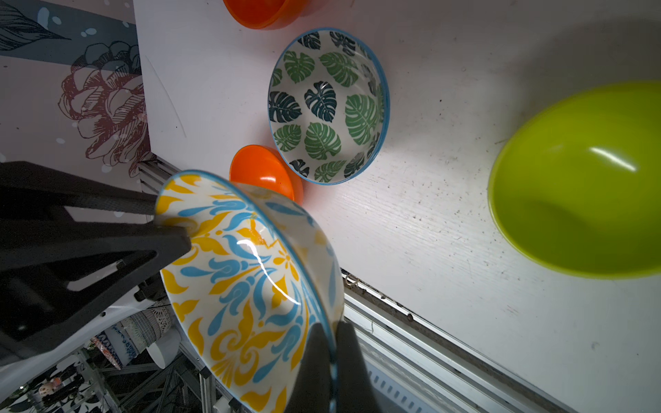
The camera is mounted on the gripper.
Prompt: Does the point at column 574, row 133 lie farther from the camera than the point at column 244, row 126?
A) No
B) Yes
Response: A

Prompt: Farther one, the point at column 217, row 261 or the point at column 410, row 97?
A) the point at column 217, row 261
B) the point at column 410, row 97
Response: B

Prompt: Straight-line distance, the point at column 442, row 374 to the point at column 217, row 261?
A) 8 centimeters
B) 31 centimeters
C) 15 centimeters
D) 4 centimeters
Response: B

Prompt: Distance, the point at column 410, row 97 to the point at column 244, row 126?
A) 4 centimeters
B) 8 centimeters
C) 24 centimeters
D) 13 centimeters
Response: C

